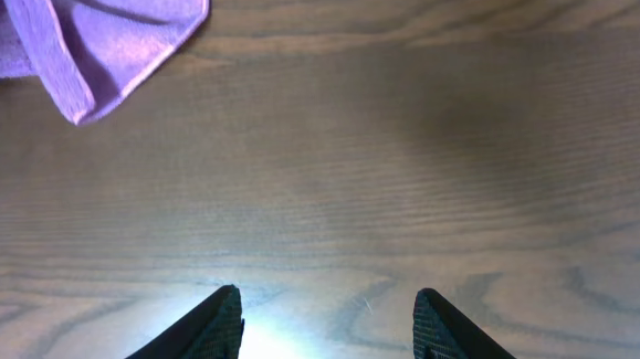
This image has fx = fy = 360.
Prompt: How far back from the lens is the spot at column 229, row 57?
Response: 295 mm

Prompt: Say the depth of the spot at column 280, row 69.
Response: 291 mm

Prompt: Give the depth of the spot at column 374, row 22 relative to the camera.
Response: 292 mm

